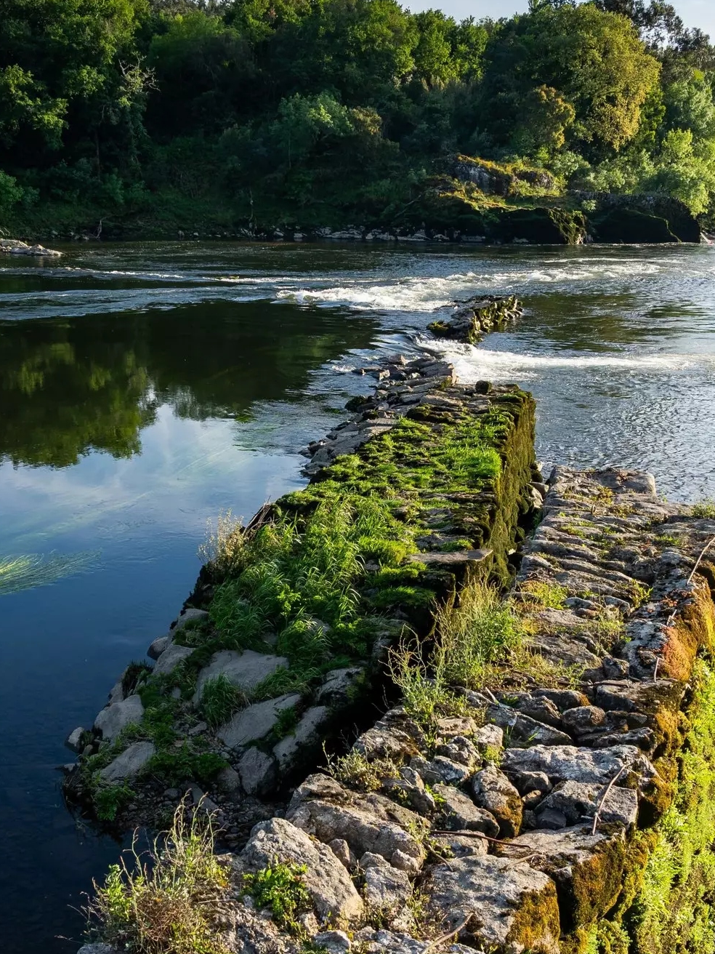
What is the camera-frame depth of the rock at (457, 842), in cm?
484.0
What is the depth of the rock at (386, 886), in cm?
454.3
